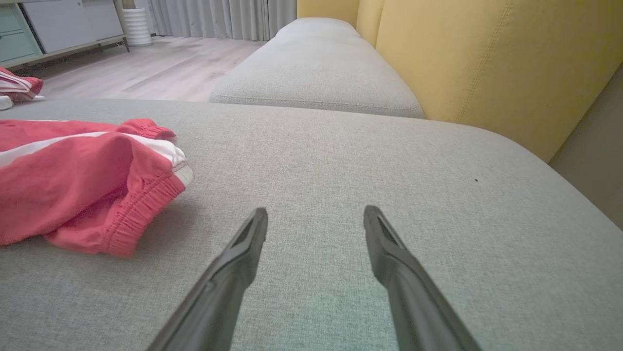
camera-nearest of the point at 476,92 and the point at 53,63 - The point at 476,92.
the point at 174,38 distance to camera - 319.7 centimetres.
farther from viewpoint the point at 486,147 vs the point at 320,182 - The point at 486,147.
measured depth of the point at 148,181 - 15.7 centimetres.
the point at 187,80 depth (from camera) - 174.3 centimetres.
